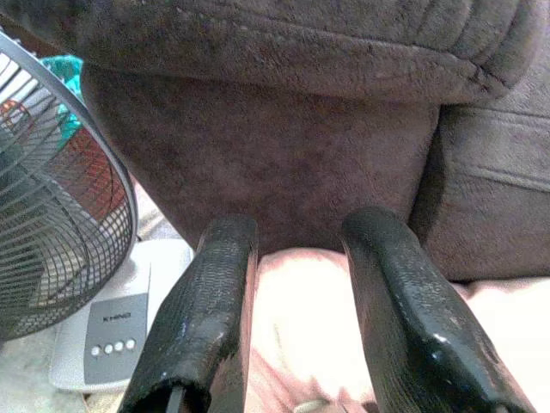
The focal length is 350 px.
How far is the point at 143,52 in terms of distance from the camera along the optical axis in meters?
0.14

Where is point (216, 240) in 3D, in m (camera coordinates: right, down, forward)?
(-0.014, 0.007, 0.076)

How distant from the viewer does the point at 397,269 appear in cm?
6.6

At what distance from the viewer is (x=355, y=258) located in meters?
0.09

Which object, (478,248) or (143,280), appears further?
(143,280)

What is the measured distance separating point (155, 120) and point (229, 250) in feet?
0.49

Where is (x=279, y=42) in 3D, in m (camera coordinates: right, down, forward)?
(0.000, -0.061, 0.129)

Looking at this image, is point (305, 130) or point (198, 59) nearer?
point (198, 59)

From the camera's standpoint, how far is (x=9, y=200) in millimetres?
242

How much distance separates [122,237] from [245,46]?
237 mm

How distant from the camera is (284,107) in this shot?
0.594ft

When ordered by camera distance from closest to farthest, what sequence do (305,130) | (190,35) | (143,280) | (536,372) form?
(190,35), (305,130), (536,372), (143,280)

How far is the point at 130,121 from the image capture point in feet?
0.66

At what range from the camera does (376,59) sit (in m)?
0.13

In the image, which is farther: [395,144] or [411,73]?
[395,144]

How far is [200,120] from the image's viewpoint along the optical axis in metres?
0.19

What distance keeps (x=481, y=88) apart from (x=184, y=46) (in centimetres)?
12.6

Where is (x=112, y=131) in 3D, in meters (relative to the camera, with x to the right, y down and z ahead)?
(-0.102, -0.046, 0.210)

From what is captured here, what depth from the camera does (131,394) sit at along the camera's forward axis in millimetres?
54

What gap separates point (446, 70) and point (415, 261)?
0.10 metres

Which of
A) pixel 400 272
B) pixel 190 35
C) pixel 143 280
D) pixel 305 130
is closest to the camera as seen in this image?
pixel 400 272

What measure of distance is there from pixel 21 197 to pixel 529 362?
1.215 ft
